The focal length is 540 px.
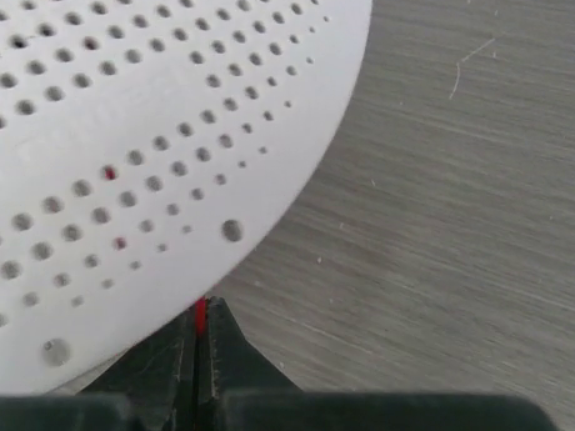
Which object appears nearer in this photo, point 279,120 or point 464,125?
point 279,120

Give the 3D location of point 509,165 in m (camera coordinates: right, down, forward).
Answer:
(0.137, -0.031, 0.362)

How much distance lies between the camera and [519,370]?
12.36 inches

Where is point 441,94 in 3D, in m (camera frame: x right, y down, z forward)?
(0.102, -0.081, 0.388)

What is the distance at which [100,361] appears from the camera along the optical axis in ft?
0.351

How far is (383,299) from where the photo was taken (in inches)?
13.29

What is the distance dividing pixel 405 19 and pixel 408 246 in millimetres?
176

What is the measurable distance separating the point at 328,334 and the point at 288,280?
0.138 ft

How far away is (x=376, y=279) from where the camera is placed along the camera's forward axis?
1.125 feet

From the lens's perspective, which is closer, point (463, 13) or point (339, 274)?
point (339, 274)

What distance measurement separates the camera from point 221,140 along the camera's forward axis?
0.136 meters

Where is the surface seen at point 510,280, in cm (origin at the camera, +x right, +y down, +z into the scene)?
(12.8, 3.8, 33.4)

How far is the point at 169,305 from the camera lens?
0.117 meters

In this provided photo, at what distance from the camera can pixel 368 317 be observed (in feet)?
1.097

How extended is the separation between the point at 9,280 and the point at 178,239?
0.124ft

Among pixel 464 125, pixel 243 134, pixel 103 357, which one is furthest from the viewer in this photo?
pixel 464 125

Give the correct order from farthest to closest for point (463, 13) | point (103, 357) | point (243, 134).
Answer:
point (463, 13) → point (243, 134) → point (103, 357)

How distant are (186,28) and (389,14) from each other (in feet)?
1.015

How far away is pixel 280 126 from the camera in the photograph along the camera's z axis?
143 mm

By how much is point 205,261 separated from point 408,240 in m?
0.246

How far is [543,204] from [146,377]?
0.319 metres

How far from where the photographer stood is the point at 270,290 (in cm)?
34.7

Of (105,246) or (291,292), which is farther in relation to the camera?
(291,292)
